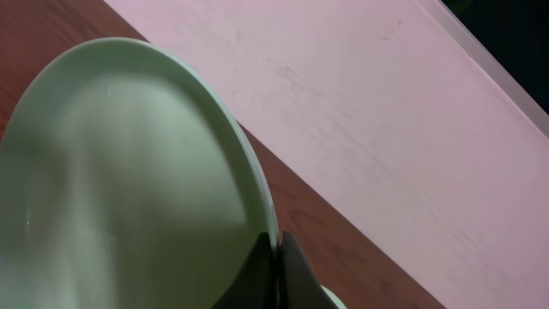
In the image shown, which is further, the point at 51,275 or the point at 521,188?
the point at 521,188

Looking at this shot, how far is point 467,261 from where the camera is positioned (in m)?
0.551

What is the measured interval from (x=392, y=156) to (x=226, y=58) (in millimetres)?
345

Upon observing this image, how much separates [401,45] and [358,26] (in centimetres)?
7.1

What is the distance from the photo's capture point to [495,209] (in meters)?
0.489

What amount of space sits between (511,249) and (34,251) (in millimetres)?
692

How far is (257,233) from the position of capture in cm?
10.3

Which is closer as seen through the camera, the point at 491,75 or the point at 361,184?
the point at 491,75

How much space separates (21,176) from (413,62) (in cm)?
47.2

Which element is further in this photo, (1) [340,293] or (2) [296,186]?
(2) [296,186]

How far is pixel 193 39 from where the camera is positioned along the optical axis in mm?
501

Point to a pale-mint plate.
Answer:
(129,172)

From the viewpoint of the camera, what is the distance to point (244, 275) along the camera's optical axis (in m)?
0.065

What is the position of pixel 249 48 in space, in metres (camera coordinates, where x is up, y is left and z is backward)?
(0.181, 0.039, -0.481)

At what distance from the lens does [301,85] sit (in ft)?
1.592

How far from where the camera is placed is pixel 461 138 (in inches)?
17.81

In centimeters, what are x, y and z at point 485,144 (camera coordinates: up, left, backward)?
(1.4, -34.5, -44.7)

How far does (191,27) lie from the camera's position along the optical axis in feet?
1.612
